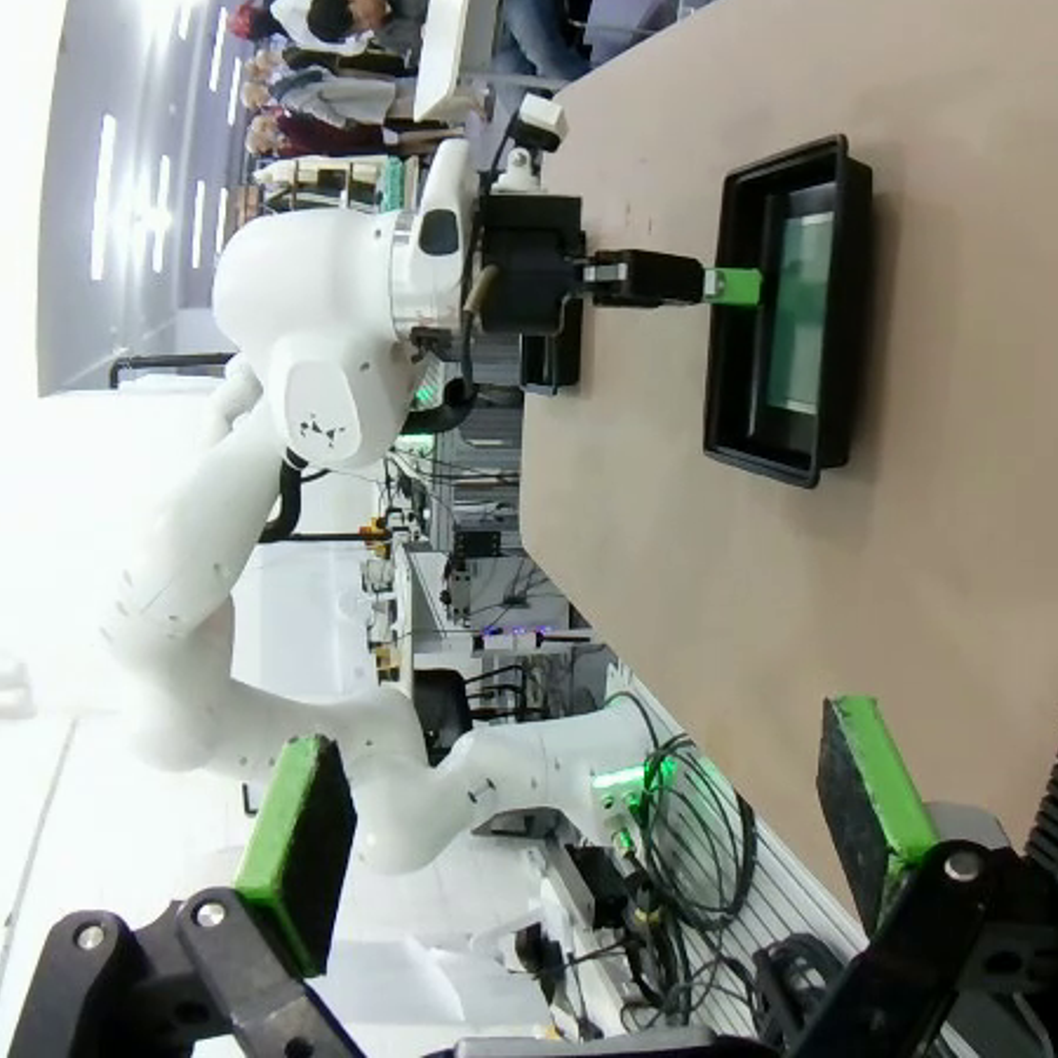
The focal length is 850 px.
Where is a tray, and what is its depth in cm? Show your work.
Location: (732, 330)
Opposite edges: (772, 474), (806, 145)
Size in pixels = √((806 - 772)² + (474 - 145)²) = 331 px
Physical size ≈ 19.7 cm
Depth = focal length × physical size / size in pixels = 850 × 19.7 / 331 = 50.6 cm
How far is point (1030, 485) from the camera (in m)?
0.351
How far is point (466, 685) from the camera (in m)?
3.590
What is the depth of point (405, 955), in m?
1.245
